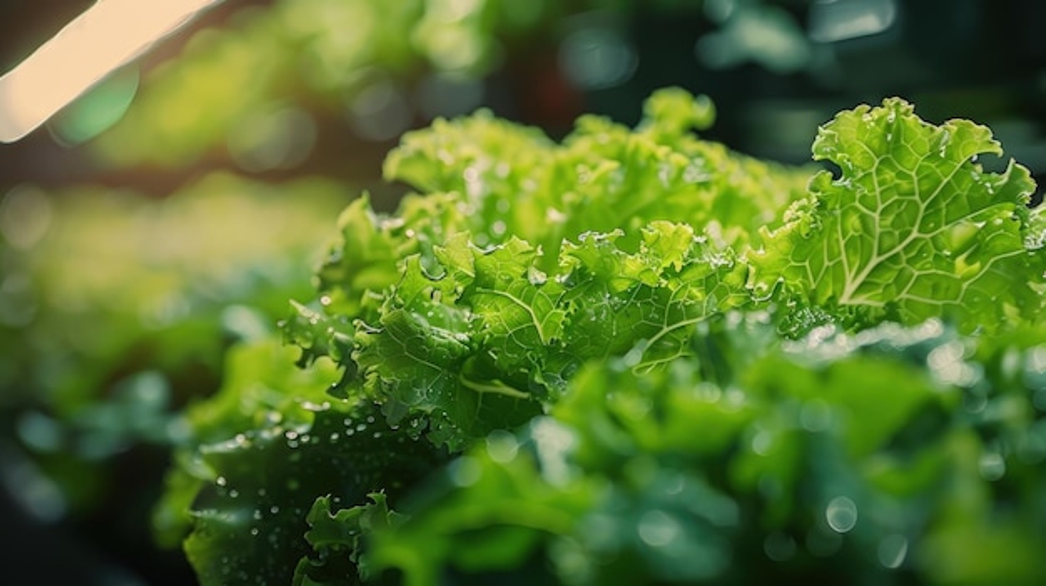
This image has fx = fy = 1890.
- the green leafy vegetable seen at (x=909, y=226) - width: 3 in.
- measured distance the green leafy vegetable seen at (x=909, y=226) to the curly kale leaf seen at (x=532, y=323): 5 in.
